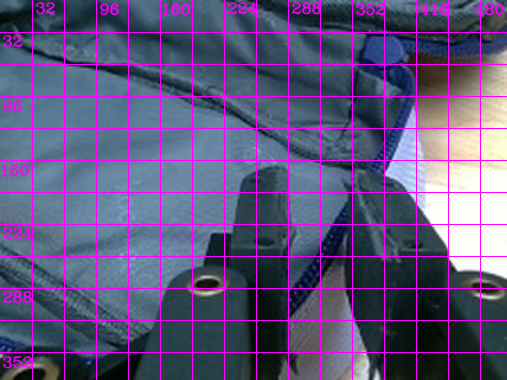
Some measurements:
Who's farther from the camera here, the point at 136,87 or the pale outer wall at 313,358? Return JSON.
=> {"estimate": "point at 136,87"}
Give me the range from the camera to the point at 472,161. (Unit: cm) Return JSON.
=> {"estimate_cm": 17.1}
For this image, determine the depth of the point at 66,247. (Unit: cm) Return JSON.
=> {"estimate_cm": 15.7}
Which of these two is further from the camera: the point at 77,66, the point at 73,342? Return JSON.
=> {"estimate": "point at 77,66"}
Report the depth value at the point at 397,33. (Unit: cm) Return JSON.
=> {"estimate_cm": 15.7}
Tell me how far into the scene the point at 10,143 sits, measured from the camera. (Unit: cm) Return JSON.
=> {"estimate_cm": 18.6}
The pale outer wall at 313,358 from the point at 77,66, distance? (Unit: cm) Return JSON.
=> {"estimate_cm": 16.7}
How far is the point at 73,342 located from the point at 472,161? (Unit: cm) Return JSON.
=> {"estimate_cm": 13.9}
